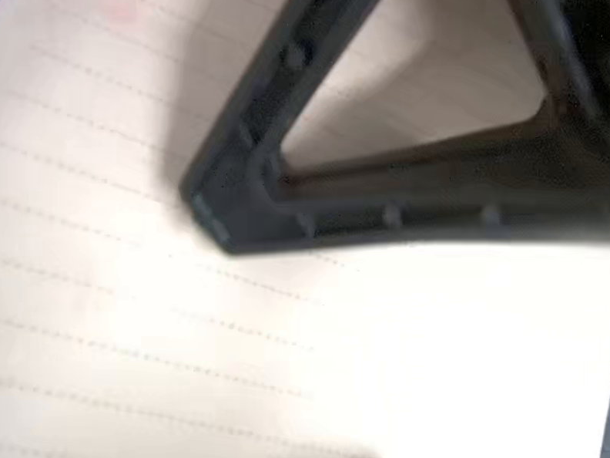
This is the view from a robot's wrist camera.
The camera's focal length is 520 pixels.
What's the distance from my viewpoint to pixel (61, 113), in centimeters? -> Around 9.3 centimeters
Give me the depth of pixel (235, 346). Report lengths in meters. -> Around 0.095 meters
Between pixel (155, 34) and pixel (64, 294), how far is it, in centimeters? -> Around 4.4 centimeters
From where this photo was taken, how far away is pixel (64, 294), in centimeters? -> Around 9.0 centimeters
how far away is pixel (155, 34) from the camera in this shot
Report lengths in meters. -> Around 0.097 meters
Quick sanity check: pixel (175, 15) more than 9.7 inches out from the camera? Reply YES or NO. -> NO
